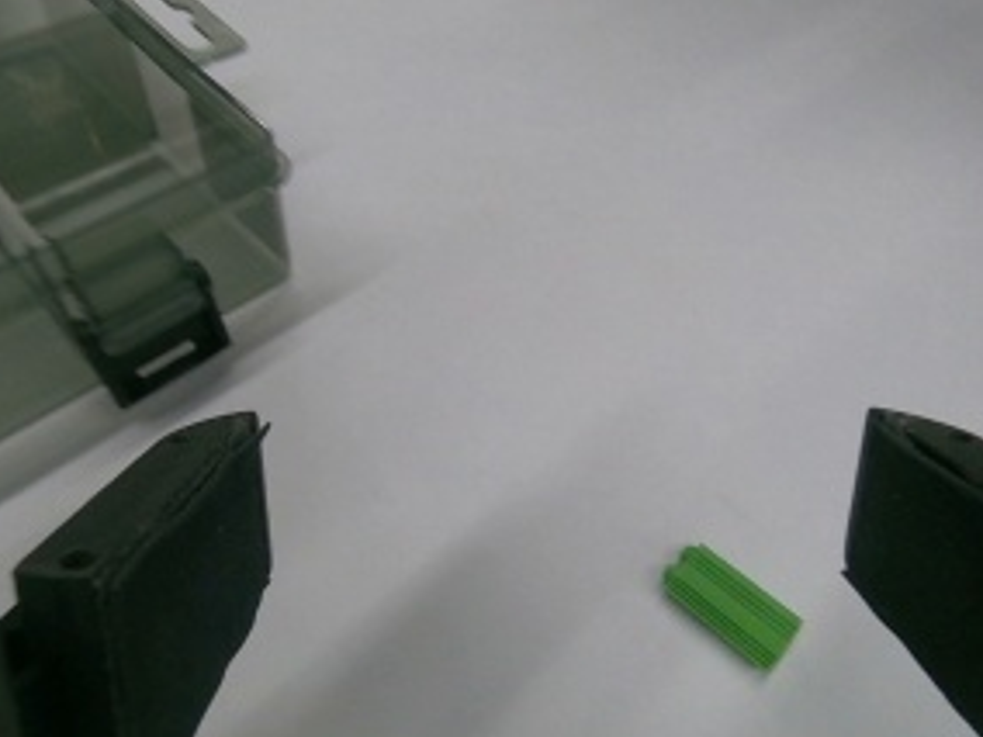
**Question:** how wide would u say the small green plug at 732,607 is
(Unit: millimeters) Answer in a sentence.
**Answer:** The real-world width of the small green plug at 732,607 is close to 12 mm.

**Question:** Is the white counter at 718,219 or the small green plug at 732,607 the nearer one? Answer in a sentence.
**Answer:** When the white counter at 718,219 and the small green plug at 732,607 are compared by distance to the camera, the closer is the small green plug.

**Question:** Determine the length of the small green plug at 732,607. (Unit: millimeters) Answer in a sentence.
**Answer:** The true length of the small green plug at 732,607, not its pixel size, is 25 mm.

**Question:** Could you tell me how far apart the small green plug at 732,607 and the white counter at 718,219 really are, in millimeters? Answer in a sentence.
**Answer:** The direct distance between the small green plug at 732,607 and the white counter at 718,219 works out to 115 mm.

